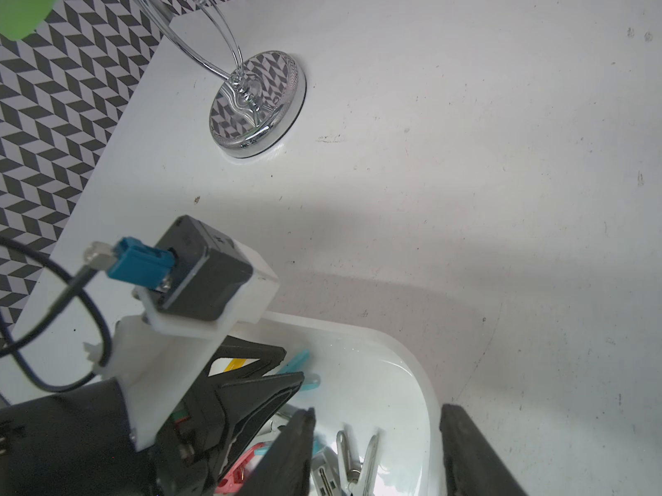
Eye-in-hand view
Prompt: Looking at this photo, would you say the grey clothespins at (343, 456) is nearer to the camera than the spot at pixel (401, 28)? Return a boolean.
Response: True

Prompt: What distance is the spot at pixel (229, 412) from the camera at?
Response: I'd estimate 0.160 metres.

Prompt: Find the distance between the spot at pixel (535, 305) and the camera.
Response: It's about 0.185 metres away.

Prompt: Hey, which is nearer the camera, the spot at pixel (485, 241) or the spot at pixel (325, 184)?
Response: The closer one is the spot at pixel (485, 241).

Prompt: In this picture, how far from the camera is the spot at pixel (351, 67)?
Response: The depth is 0.337 metres.

Prompt: Estimate the distance between the camera and the spot at pixel (468, 447).
Response: That's 0.067 metres.

Prompt: How much is the distance from the spot at pixel (401, 28) to the grey clothespins at (343, 456)?
Response: Around 0.410 metres, point to point.

